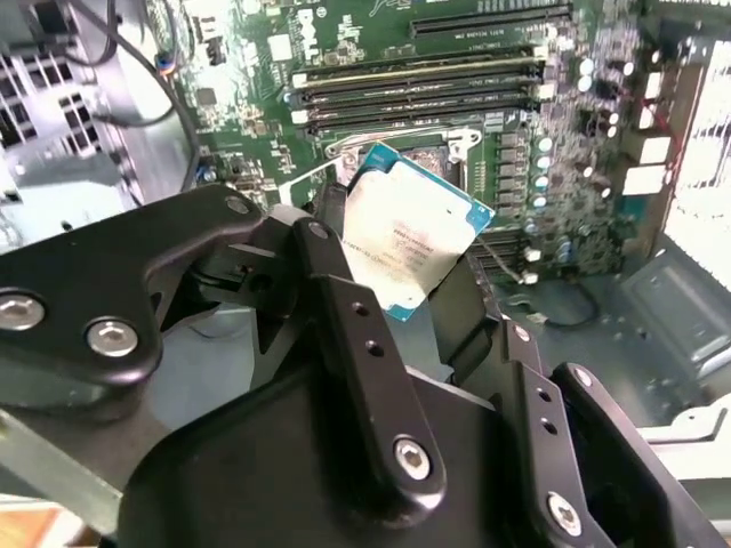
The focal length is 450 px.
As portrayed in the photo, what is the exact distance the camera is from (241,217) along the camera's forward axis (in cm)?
10.6

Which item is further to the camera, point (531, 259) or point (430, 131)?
point (531, 259)

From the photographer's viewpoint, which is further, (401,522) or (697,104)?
(697,104)

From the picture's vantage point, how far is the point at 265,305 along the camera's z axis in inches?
4.41

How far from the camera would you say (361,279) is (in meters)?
0.160

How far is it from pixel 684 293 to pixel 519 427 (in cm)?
23.2

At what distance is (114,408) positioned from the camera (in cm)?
6.3

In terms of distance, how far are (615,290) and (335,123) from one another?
0.220 m

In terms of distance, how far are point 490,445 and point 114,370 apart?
65mm

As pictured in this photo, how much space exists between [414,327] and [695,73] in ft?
0.740

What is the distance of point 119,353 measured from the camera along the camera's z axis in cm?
6.3

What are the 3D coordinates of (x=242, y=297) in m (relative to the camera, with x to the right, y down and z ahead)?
(-0.029, 0.006, 0.108)

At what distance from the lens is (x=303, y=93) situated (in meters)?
0.273

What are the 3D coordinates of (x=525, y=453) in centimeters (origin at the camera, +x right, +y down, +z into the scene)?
(2.8, 3.2, 7.8)

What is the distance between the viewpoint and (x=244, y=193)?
1.058 feet

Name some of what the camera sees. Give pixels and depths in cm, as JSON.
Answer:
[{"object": "cpu", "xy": [408, 234], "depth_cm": 15.1}]

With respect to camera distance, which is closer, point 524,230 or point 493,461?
point 493,461

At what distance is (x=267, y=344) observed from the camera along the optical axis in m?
0.111
